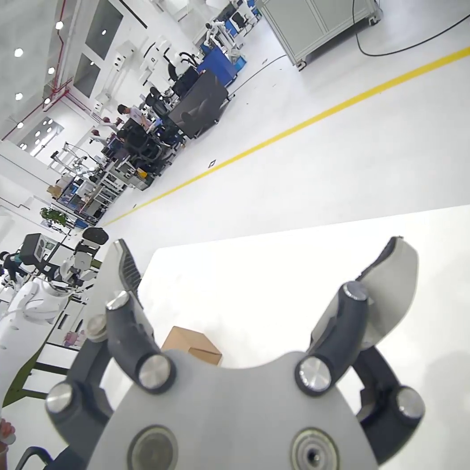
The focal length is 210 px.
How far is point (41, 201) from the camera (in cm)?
507.0
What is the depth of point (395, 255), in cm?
8.4
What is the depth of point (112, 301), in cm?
7.8
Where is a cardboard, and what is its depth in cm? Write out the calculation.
Position in the image: (190, 342)
Edges: (166, 337), (220, 352)
Size in the image = √((220 - 166)² + (352 - 337)²) = 56 px
Actual size ≈ 11.2 cm
Depth = focal length × actual size / size in the image = 210 × 11.2 / 56 = 42.0 cm
